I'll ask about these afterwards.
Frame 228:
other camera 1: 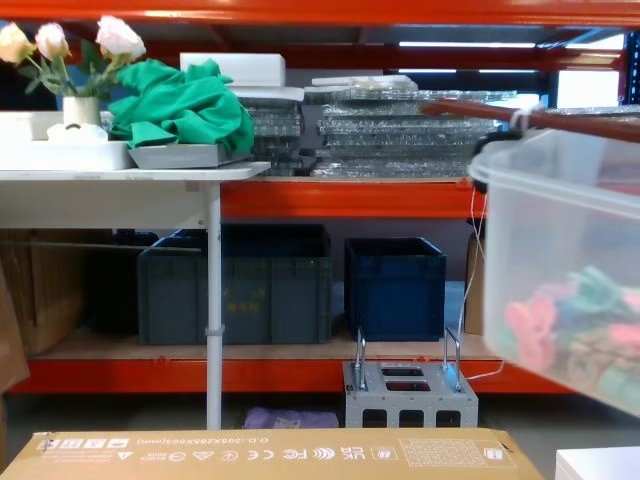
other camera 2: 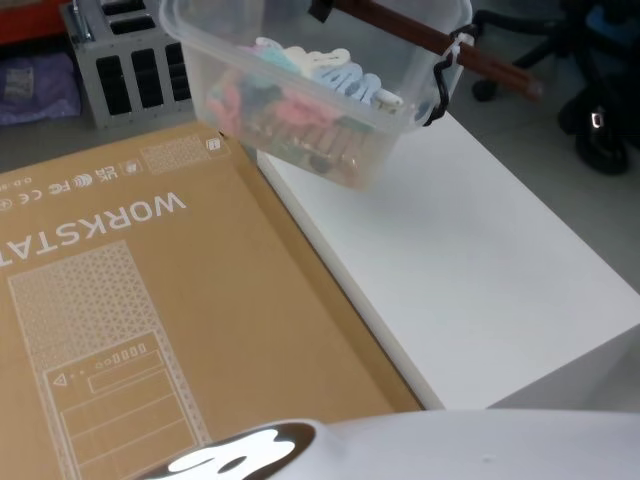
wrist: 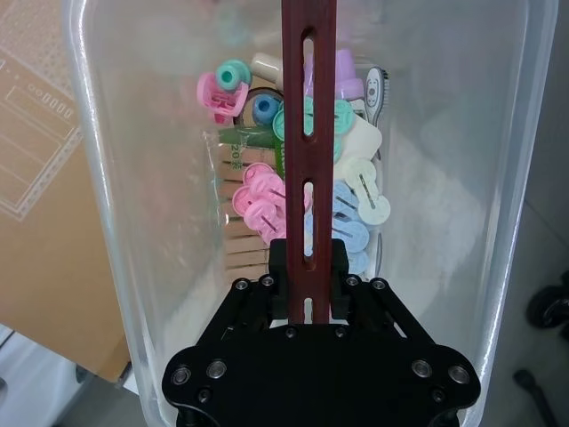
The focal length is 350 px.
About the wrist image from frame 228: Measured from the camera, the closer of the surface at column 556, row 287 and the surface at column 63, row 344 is the surface at column 63, row 344.
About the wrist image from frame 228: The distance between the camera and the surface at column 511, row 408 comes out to 1.51 m.
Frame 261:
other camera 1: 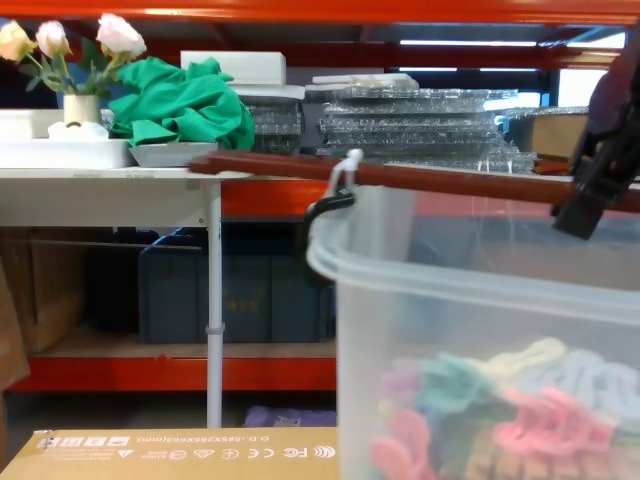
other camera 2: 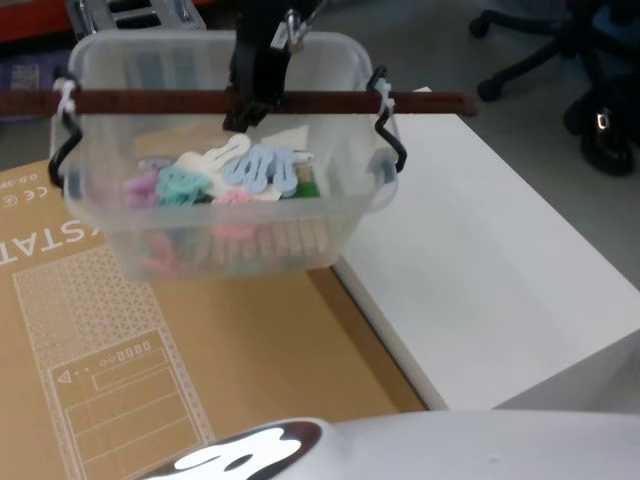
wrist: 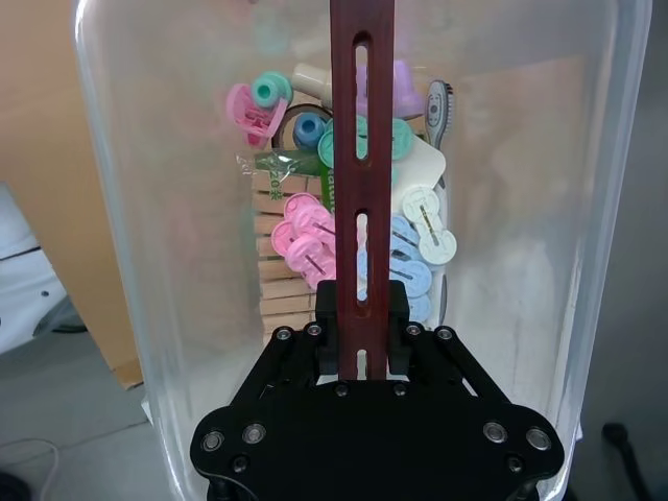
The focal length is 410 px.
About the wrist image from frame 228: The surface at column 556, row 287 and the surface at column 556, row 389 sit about 0.50 m from each other.
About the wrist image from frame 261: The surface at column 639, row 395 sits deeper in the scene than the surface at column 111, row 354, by 0.79 m.
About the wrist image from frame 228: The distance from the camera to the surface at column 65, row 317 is 0.48 m.
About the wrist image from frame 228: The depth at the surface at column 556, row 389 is 1.48 m.
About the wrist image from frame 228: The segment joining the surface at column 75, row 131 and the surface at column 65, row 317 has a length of 0.25 m.
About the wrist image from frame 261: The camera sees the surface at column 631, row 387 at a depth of 1.25 m.
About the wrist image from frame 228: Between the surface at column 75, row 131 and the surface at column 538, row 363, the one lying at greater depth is the surface at column 538, row 363.
